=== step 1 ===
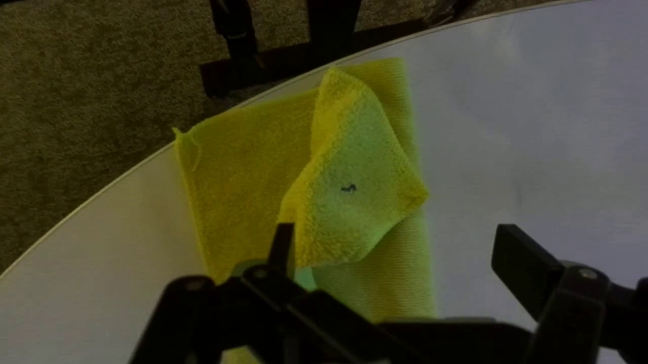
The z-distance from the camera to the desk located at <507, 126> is 24.6 cm.
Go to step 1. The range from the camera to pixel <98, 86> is 101.6 cm.
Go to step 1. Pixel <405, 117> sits 24.6 cm from the camera.
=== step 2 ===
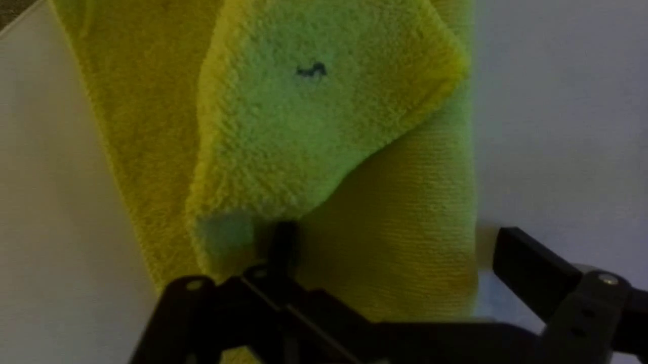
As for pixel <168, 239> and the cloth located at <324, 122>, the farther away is pixel <168, 239>.
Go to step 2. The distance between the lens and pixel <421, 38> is 12.6 cm.
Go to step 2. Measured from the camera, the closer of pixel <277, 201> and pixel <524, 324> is pixel <277, 201>.
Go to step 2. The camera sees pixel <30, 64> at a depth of 15.7 cm.
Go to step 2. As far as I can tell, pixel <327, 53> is 12.3 cm from the camera.
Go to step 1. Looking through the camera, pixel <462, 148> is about 24.8 cm away.
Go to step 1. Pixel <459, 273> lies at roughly 26.0 cm from the camera.
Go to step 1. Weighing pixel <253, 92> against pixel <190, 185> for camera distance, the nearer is pixel <190, 185>.
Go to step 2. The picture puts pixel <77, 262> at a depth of 18.4 cm.
